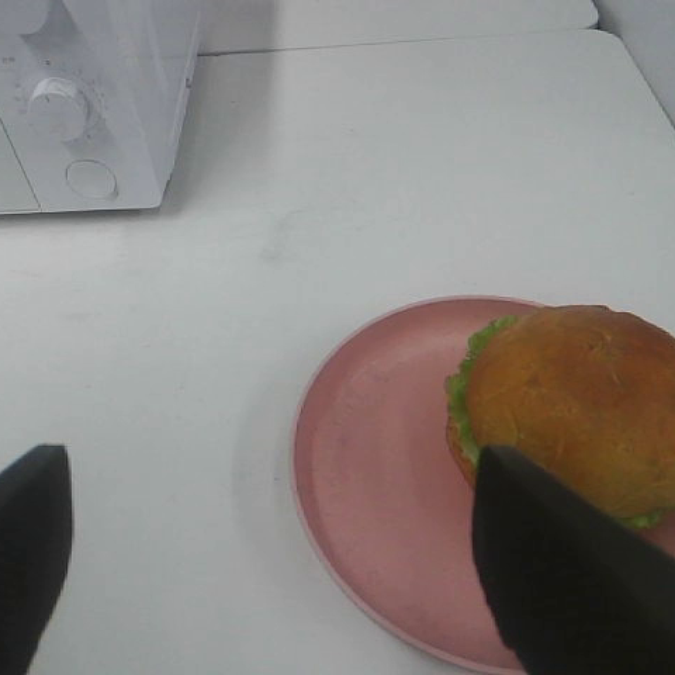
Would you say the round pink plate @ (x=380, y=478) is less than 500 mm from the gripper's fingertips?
Yes
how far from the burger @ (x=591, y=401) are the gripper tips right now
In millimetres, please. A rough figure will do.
About 213 mm
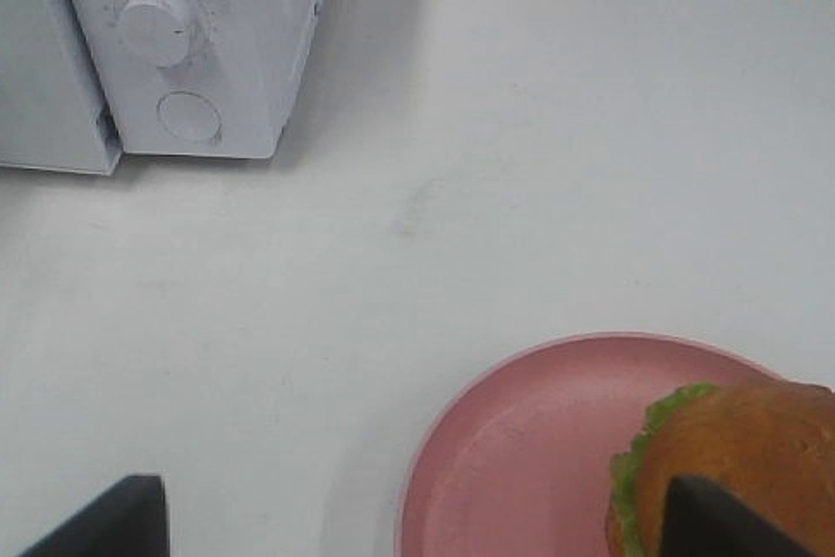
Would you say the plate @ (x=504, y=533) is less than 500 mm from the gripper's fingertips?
Yes
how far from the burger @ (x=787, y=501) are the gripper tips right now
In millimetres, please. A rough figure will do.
About 200 mm
